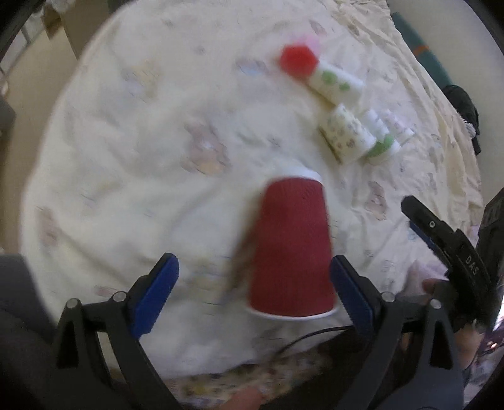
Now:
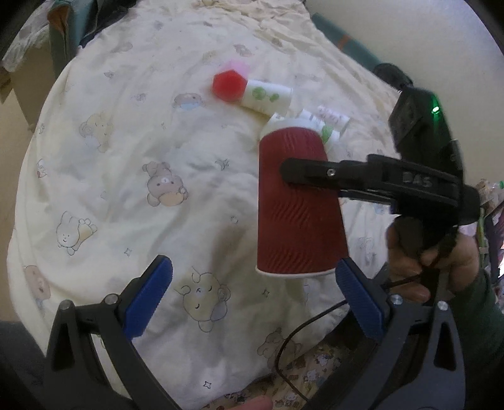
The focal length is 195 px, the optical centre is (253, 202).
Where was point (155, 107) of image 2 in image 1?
[213, 65]
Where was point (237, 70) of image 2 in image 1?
[309, 47]
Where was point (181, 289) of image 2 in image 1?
[194, 268]
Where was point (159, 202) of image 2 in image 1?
[195, 168]
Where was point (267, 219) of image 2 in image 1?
moved
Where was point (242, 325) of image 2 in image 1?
[244, 315]
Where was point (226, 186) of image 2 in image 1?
[272, 168]
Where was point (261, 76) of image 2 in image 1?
[333, 59]
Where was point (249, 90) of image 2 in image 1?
[318, 71]
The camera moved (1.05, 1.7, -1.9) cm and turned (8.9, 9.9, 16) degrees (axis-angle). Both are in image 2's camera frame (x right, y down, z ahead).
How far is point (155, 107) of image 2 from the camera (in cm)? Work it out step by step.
In image 1: (213, 65)
Lens distortion: too large to triangulate
Depth ≈ 25.0 cm
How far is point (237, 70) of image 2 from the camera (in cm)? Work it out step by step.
In image 1: (309, 47)
Lens distortion: too large to triangulate
Depth ≈ 28.4 cm
